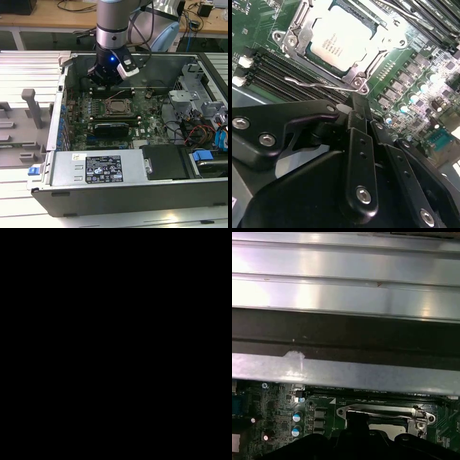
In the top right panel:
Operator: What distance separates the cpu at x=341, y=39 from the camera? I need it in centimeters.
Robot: 15.9 cm
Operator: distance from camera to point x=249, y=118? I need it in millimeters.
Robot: 75 mm
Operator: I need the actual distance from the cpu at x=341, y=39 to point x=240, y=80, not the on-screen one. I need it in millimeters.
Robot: 97 mm
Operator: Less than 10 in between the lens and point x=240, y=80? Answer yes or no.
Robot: Yes
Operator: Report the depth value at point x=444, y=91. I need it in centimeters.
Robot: 19.6 cm
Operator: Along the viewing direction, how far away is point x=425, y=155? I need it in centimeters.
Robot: 21.6 cm
